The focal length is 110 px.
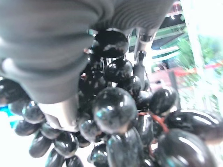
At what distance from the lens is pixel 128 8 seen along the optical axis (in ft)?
0.42

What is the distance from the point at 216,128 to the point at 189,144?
5.0 centimetres

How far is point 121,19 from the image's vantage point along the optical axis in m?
0.15

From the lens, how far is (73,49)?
0.271ft

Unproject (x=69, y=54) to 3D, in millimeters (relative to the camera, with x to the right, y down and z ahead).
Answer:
(-28, -26, 84)

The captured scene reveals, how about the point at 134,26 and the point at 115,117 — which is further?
the point at 134,26

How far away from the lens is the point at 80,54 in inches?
3.69

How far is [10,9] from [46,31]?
24 mm

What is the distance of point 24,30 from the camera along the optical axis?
0.285ft

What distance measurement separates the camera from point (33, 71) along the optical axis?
0.08 m

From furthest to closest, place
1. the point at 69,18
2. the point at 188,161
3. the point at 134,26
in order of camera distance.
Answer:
the point at 134,26 → the point at 188,161 → the point at 69,18

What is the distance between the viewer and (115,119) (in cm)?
11.2

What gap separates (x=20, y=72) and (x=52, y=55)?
2.9 cm

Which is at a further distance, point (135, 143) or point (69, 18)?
point (135, 143)

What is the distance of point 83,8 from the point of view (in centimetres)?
7.0

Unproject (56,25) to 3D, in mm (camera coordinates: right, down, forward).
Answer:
(-30, -38, 66)

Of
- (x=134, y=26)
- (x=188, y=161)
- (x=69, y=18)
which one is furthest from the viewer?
(x=134, y=26)

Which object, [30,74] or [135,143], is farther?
[135,143]

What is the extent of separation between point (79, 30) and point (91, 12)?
1.4 cm

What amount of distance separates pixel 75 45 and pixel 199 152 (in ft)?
0.50

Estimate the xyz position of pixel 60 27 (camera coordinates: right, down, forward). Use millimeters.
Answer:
(-28, -38, 68)

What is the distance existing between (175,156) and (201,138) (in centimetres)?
5.2

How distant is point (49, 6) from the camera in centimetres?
5.7
